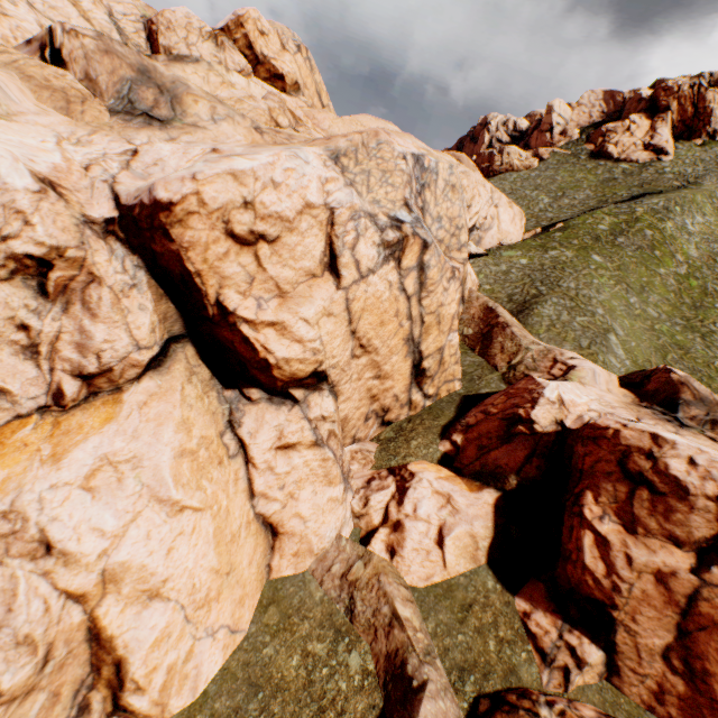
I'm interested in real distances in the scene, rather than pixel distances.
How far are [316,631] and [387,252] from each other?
15.4 m

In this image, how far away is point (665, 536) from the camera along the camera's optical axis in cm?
1266

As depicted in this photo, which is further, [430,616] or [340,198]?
[340,198]

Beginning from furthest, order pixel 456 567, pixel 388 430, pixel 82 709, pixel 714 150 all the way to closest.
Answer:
pixel 714 150
pixel 388 430
pixel 456 567
pixel 82 709

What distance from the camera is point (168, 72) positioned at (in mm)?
20641

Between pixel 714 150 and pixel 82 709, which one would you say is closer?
pixel 82 709

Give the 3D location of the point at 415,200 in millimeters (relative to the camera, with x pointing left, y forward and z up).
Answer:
(-2929, 18562, 8208)

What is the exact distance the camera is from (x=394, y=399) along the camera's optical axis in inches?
831

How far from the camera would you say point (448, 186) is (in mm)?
20312

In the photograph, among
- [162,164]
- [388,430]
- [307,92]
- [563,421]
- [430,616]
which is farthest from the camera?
[307,92]

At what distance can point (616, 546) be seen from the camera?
12.9 metres

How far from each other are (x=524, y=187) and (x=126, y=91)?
62.3 m

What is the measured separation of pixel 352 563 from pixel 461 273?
650 inches

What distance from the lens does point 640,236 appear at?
39.3 m

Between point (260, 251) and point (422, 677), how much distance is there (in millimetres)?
15588

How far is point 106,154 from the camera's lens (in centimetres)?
1544

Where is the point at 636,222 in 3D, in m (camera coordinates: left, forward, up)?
(-31.57, 40.81, 15.50)

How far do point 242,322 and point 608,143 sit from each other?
81.4 metres

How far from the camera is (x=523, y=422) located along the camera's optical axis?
18344 mm

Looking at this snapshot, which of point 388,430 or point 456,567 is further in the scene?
point 388,430

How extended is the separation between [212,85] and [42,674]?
29666 millimetres

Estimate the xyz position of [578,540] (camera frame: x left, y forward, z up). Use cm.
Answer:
(-832, 1362, -688)

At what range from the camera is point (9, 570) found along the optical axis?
387 inches
